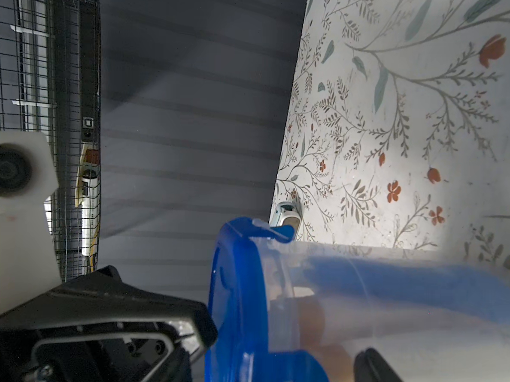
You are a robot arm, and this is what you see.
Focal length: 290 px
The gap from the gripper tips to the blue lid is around two centimetres.
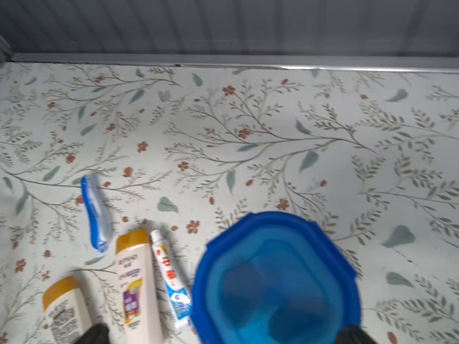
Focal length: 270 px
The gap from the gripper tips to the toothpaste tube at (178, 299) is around twenty-one centimetres.
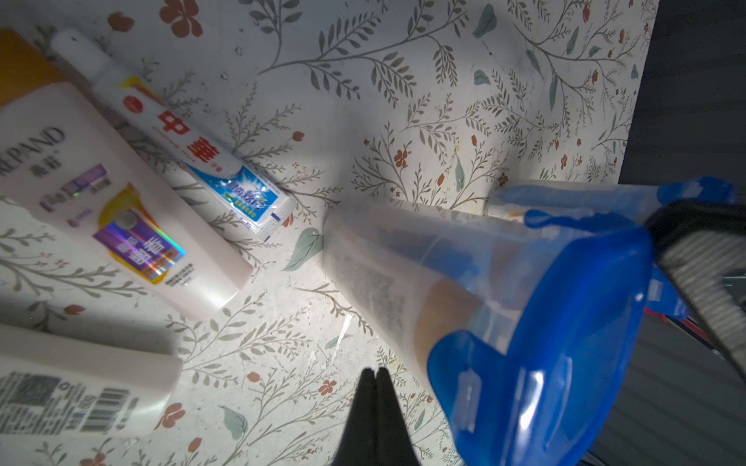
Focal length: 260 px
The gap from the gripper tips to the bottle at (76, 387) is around twelve centimetres.
